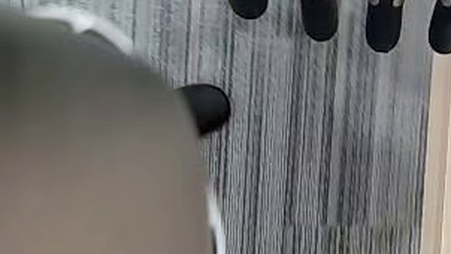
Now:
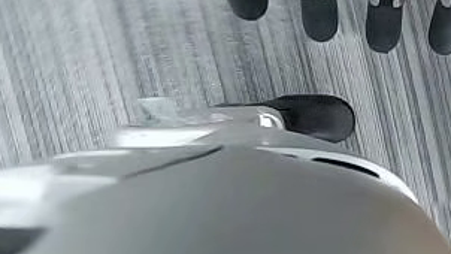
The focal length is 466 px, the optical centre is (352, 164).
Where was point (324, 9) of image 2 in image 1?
on the gripper
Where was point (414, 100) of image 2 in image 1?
[331, 122]
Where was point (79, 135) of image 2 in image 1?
out of view
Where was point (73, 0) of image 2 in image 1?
out of view
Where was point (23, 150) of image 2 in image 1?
out of view
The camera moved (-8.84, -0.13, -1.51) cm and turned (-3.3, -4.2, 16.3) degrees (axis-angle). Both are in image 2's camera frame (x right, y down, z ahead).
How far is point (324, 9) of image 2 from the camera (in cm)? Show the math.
Match in image 1: it moves with the camera, so can't triangulate
Estimated depth ≈ 18.8 cm
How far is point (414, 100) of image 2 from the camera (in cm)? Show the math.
Match in image 1: (331, 122)
Lens distortion: small
With the camera's turn undone = (331, 122) rotated by (3.3, 4.2, -16.3) degrees = (350, 98)
Disparity in x = 350 − 414 = -64 px
Pixels from centre = 350 − 352 = -2 px
Depth = (focal length × move right − pixels from centre × move ahead) ÷ disparity = (466 × (-8.84) − (-2) × (-1.51)) ÷ (-64) = (-4119.44 − 3.02) ÷ (-64) = -4122.46 ÷ (-64) = 64.4 cm
